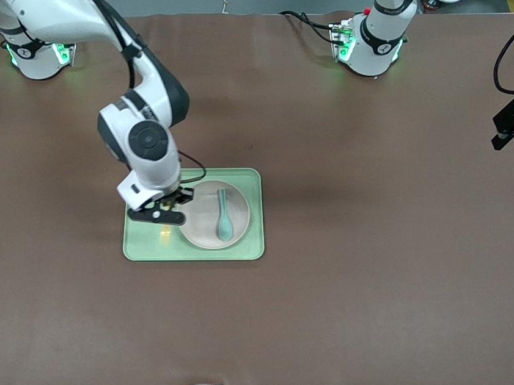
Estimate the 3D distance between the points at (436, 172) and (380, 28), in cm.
44.1
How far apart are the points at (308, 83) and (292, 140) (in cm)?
21.5
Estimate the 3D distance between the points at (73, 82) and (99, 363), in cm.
85.7
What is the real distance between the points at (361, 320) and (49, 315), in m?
0.80
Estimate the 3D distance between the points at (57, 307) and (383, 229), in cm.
89.7
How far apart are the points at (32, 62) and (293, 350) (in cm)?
111.6
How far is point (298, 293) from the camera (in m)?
1.05
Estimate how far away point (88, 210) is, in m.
1.15
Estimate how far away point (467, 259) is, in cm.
107.8
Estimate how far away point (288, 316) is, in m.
1.03
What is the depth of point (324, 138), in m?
1.22
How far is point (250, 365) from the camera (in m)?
0.99
